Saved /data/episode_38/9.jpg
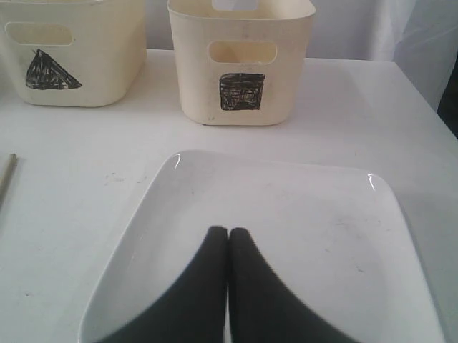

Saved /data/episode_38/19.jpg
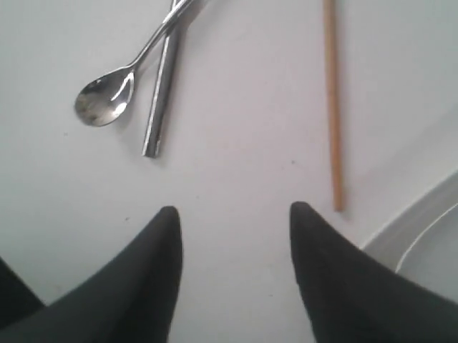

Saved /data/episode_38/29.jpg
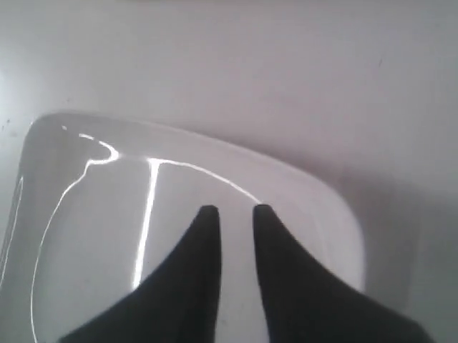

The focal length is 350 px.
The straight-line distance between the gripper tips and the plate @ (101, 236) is 16.0 centimetres.
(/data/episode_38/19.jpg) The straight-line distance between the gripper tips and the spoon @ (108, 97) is 16.8 centimetres.
